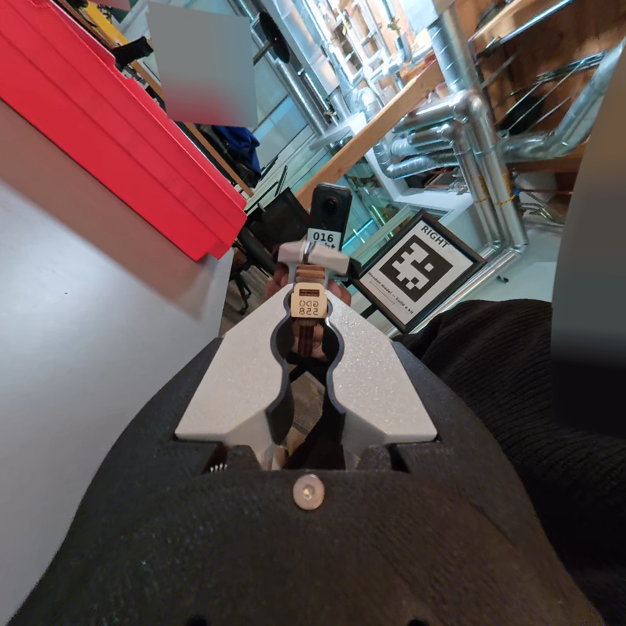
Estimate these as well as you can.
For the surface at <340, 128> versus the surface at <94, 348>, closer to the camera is the surface at <94, 348>.
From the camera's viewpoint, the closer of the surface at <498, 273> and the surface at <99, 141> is the surface at <99, 141>.
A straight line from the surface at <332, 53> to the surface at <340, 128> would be 2.8 feet long.
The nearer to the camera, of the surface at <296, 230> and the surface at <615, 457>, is the surface at <615, 457>.
